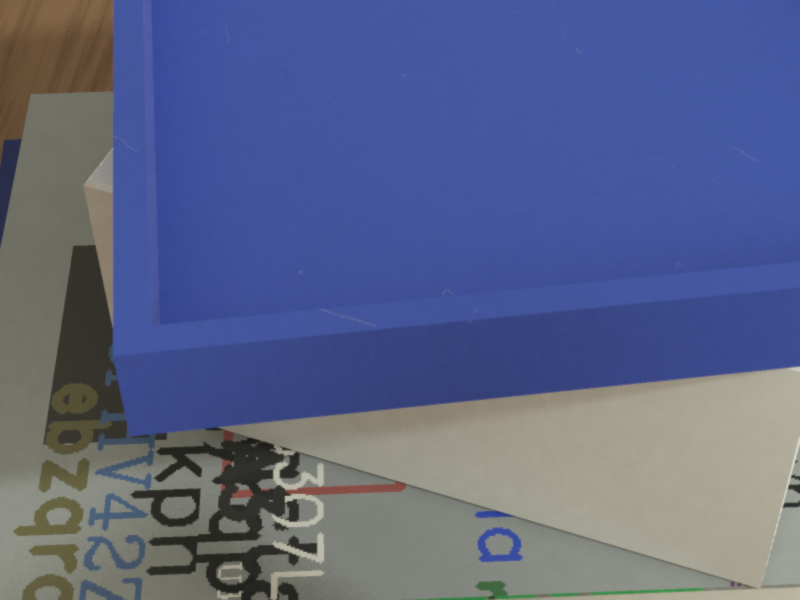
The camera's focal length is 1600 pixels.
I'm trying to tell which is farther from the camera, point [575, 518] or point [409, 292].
point [575, 518]
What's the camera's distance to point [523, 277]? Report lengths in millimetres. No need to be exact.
244
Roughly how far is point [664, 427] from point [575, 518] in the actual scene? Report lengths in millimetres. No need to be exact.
33
